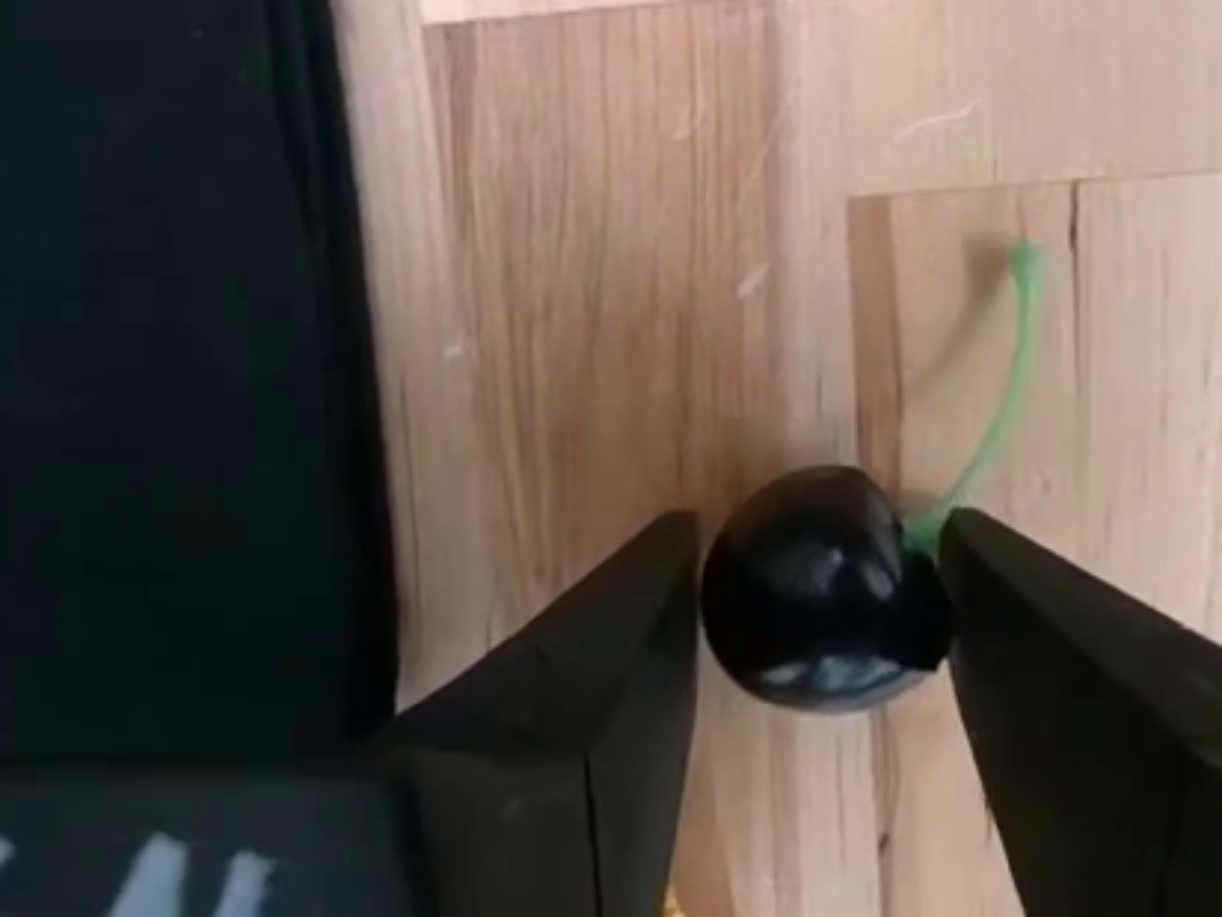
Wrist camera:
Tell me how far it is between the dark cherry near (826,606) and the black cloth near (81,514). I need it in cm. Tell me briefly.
About 7.9 cm.
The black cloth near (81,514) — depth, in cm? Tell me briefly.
Looks like 10.2 cm.
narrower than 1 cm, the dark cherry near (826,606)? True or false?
false
